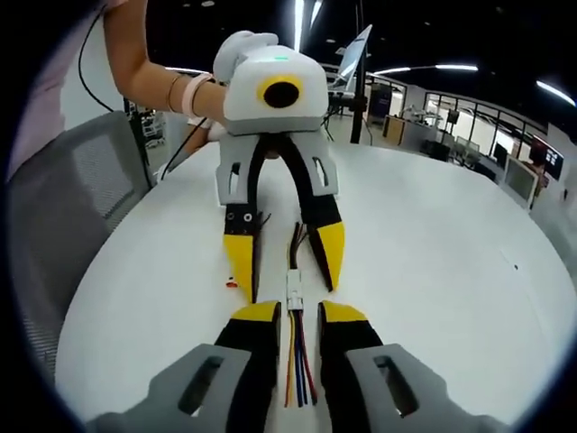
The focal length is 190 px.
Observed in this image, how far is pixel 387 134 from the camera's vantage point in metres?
4.297

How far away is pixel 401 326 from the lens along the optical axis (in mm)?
110

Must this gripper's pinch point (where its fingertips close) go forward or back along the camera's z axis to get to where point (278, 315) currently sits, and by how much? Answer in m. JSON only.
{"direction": "back", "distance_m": 0.030}

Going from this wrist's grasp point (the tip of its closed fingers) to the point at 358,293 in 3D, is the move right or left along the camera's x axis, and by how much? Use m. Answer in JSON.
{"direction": "right", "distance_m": 0.039}

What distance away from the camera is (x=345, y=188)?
27.8cm

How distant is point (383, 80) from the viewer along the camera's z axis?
4485mm

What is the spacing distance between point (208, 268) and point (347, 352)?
0.131 meters

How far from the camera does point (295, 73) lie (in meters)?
0.091

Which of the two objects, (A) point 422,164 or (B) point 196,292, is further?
(A) point 422,164

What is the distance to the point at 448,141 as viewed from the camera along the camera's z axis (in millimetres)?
3383

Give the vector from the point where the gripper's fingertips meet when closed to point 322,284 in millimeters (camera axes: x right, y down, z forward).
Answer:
(10, -3, 16)

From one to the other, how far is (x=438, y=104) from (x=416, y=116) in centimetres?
137.5

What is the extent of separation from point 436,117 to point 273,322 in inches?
218.38

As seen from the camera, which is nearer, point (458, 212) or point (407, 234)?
point (407, 234)

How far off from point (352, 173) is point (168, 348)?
0.353m

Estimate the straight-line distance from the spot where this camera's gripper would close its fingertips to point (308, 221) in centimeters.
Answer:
5.5

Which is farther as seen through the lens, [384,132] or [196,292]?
[384,132]

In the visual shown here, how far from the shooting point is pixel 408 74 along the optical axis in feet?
12.299

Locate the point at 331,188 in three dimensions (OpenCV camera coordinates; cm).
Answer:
(2.8, -2.4, 14.6)

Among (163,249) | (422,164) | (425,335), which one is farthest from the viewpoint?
(422,164)

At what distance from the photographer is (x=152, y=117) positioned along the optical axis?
10.362 ft

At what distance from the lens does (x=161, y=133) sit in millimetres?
3589

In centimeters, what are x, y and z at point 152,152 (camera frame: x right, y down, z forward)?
(-292.4, -135.3, 293.6)

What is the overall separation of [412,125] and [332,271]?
16.299 ft

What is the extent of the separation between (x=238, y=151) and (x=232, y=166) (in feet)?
0.044

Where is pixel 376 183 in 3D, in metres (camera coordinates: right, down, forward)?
(0.139, -0.060, 0.301)

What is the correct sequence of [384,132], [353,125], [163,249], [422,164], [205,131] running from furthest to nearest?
[384,132] → [205,131] → [353,125] → [422,164] → [163,249]
